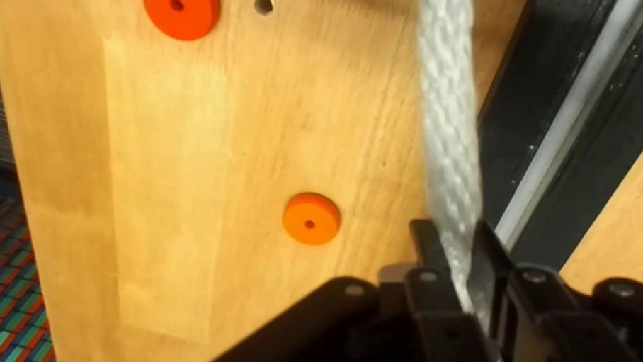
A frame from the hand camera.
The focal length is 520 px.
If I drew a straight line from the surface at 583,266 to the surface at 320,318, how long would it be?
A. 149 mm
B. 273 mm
B. 273 mm
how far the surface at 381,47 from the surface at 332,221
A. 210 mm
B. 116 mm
B. 116 mm
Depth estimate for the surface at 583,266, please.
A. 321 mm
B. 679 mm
A. 321 mm
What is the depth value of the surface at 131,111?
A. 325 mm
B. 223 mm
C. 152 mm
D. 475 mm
A. 325 mm
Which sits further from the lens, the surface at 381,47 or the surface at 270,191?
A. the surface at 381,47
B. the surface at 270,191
B. the surface at 270,191
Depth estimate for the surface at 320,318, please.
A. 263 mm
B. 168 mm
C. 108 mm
C. 108 mm
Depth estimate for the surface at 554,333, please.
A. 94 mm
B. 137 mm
A. 94 mm
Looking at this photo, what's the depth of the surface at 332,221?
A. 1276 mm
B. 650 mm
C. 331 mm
C. 331 mm
